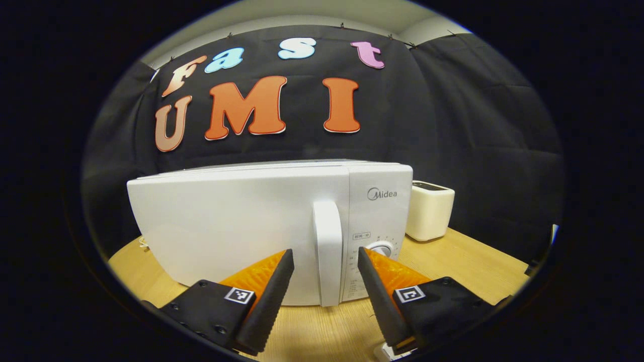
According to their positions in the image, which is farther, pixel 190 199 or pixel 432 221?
pixel 432 221

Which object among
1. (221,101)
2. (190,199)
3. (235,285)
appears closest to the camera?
(235,285)

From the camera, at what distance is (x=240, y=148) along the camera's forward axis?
594 millimetres

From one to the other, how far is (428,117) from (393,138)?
0.705 ft

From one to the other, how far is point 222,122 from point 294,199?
66.7cm

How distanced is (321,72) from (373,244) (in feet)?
2.556

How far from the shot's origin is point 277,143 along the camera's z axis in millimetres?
604

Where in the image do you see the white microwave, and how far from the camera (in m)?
(231,227), 0.134 m

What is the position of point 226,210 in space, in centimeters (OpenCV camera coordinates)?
(-8.9, 3.0, 13.0)

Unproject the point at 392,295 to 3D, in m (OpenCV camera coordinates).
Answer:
(0.042, 0.076, 0.066)

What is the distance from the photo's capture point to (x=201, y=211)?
0.417 feet

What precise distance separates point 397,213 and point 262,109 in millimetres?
657

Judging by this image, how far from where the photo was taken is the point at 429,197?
33.0cm

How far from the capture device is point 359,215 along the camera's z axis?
0.147 metres

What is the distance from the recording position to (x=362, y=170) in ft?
0.456

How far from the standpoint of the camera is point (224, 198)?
0.128 m

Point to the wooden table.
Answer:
(468, 261)

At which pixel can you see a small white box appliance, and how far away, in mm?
(428, 210), 336 mm

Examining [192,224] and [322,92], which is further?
[322,92]

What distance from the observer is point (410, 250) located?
34.2 centimetres
